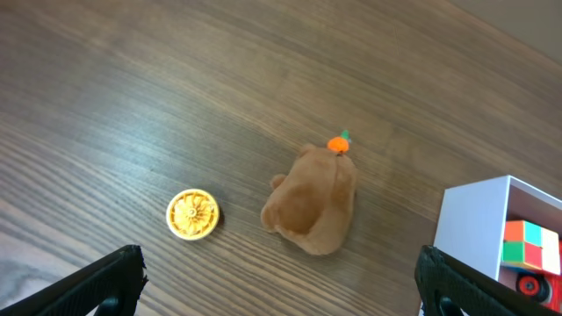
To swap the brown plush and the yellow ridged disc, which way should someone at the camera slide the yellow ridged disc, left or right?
right
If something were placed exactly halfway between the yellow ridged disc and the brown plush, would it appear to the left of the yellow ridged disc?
no
